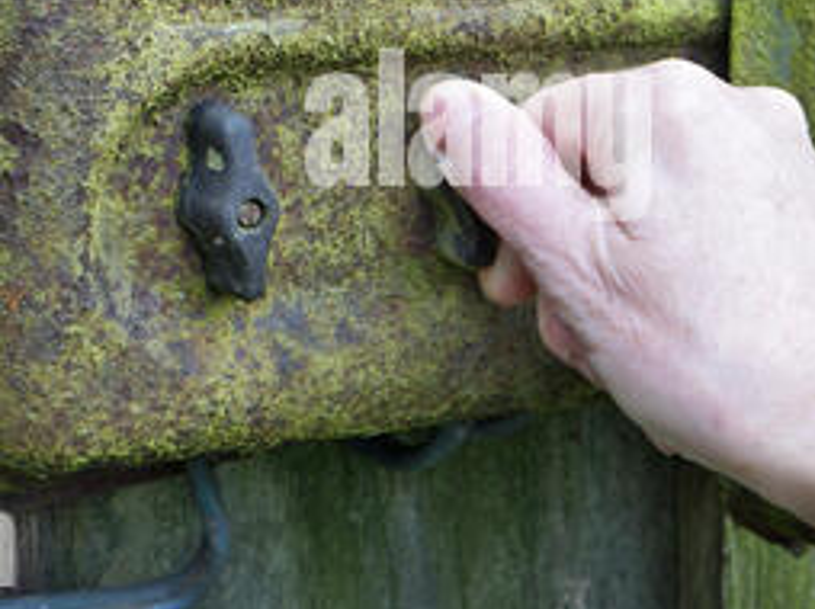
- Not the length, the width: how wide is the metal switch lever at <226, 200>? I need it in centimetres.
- 2.7 centimetres.
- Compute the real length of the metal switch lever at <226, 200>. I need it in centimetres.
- 5.4 centimetres.
